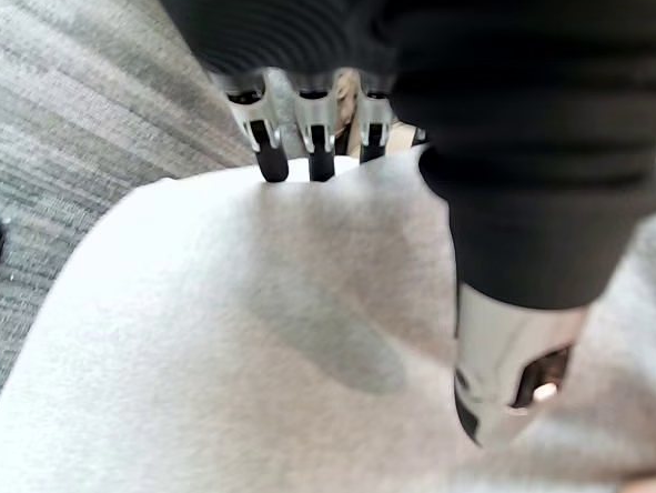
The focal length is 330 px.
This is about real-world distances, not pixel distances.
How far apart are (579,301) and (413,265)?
6.7 centimetres

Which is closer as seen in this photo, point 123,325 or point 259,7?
point 259,7

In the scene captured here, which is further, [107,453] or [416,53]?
[107,453]

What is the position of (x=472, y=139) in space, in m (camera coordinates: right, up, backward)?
(0.023, 0.017, -0.054)

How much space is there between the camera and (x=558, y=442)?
11.2 centimetres

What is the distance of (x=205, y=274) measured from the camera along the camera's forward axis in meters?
0.14

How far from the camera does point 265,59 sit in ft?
0.26

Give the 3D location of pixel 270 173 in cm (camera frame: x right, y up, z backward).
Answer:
(-2.5, 3.2, -14.7)

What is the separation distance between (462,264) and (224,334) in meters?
0.10

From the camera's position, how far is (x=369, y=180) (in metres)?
0.14

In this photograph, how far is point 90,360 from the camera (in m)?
0.13

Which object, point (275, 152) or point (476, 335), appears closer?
point (476, 335)

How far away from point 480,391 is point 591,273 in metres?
0.04

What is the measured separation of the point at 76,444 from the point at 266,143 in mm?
128

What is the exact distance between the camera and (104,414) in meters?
0.12

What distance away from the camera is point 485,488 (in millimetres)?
104

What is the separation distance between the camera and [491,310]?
66 mm
